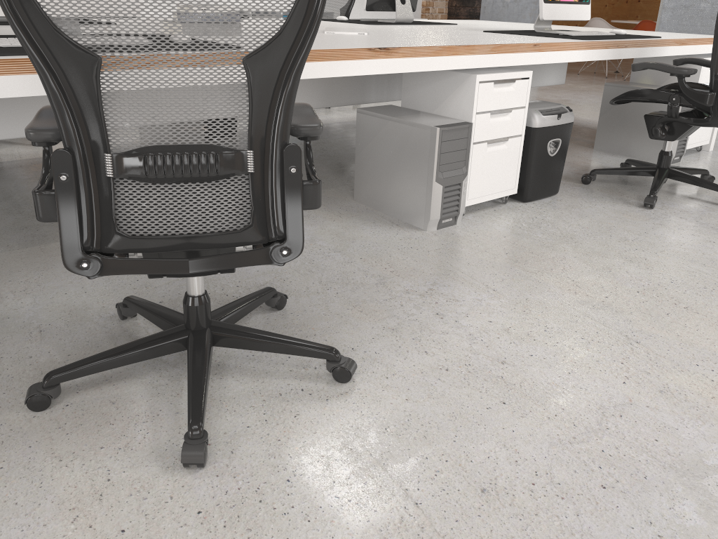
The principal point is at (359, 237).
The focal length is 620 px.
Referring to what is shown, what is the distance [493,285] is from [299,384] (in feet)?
2.94

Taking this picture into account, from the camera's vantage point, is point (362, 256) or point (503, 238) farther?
point (503, 238)

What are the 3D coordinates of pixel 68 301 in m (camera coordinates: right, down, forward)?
(-0.93, 0.20, 1.99)

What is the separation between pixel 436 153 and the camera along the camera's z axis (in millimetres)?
2564

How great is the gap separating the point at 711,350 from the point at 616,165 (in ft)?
7.50

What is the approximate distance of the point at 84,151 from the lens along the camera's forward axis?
120 centimetres

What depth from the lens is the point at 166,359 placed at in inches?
66.8

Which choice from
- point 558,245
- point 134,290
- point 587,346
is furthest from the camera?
point 558,245

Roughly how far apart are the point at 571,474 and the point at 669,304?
1017mm

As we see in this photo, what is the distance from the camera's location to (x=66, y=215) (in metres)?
1.19

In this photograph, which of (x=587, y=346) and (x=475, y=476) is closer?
(x=475, y=476)

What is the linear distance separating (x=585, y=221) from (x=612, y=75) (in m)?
6.92

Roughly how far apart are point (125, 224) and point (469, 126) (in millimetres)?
1694

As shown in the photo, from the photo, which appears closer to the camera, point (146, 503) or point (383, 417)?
point (146, 503)

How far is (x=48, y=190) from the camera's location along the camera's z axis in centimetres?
118

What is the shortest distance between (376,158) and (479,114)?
0.50 meters

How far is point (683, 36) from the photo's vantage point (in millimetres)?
3975

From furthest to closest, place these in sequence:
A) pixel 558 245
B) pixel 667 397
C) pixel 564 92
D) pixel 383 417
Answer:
pixel 564 92 → pixel 558 245 → pixel 667 397 → pixel 383 417

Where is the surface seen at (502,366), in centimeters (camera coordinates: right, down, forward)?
(40, 36, 172)

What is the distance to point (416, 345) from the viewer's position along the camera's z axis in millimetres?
1808

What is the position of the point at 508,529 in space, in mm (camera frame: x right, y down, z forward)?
(287, 558, 1189)

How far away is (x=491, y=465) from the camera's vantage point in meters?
1.35

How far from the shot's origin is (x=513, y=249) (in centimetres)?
253
